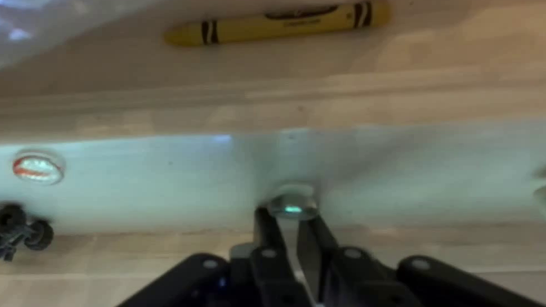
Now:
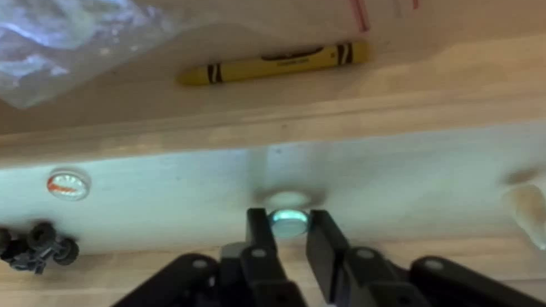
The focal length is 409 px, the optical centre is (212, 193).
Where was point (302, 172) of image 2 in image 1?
[315, 160]
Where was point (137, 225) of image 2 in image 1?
[120, 209]
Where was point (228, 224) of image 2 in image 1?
[223, 210]
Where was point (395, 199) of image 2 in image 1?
[413, 189]
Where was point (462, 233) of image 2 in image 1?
[475, 221]
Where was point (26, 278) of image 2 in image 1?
out of view
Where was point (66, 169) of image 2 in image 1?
[34, 150]
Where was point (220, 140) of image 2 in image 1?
[223, 122]
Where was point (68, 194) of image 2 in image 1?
[39, 178]
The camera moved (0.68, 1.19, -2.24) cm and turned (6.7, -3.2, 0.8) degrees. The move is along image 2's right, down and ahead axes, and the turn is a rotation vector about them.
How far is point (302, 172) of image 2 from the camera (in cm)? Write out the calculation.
In image 1: (315, 160)
Lens distortion: small
Corrected for the turn = (315, 160) rotated by (-6.7, 3.2, -0.8) degrees = (339, 206)
Disparity in x = 339 − 302 = 37 px
Pixels from centre = 339 − 212 = 127 px
Depth = (focal length × move right − pixels from centre × move ahead) ÷ disparity = (409 × 0.68 − 127 × (-2.24)) ÷ 37 = (278.12 − (-284.48)) ÷ 37 = 562.6 ÷ 37 = 15.2 cm
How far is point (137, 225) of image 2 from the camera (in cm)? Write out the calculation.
In image 1: (120, 209)
Lens distortion: small
Corrected for the turn = (120, 209) rotated by (-6.7, 3.2, -0.8) degrees = (143, 258)
Disparity in y = 258 − 225 = 33 px
Pixels from centre = 258 − 193 = 65 px
Depth = (focal length × move down − pixels from centre × move ahead) ÷ disparity = (409 × 1.19 − 65 × (-2.24)) ÷ 33 = (486.71 − (-145.6)) ÷ 33 = 632.31 ÷ 33 = 19.2 cm
